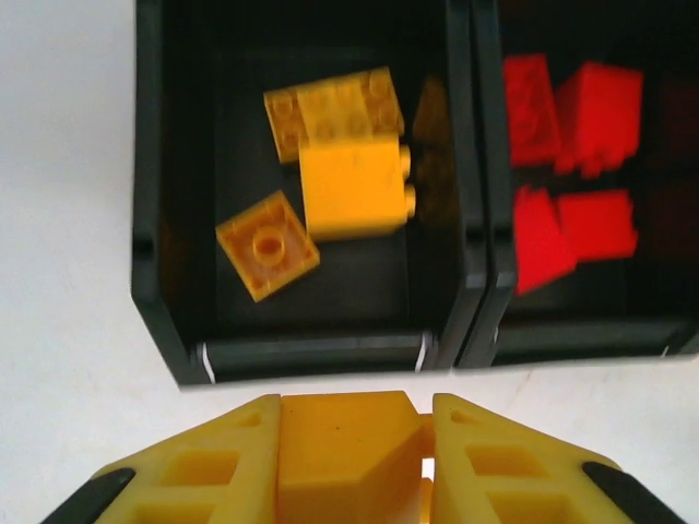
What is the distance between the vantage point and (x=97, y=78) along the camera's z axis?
0.727 feet

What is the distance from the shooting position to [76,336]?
8.29 inches

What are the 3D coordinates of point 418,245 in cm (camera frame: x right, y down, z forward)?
(3.2, -0.8, 20.3)

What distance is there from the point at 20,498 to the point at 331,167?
0.702ft

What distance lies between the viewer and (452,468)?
0.207ft

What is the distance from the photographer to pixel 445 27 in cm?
16.0

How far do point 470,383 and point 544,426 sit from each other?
47mm

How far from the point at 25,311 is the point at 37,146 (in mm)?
83

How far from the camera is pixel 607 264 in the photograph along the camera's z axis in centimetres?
23.5

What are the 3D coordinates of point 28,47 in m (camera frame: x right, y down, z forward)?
(-0.166, -0.111, 0.220)

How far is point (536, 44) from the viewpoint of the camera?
0.757ft

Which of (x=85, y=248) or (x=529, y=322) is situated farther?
(x=85, y=248)

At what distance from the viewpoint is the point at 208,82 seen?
0.211 meters

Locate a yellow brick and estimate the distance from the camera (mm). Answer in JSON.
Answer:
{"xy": [344, 452], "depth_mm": 76}

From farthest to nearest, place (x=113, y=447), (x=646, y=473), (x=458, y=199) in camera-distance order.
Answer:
(x=646, y=473), (x=113, y=447), (x=458, y=199)

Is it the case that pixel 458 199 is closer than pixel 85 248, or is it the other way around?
pixel 458 199

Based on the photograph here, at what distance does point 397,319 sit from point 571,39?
0.176 metres

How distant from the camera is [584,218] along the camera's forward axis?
218mm
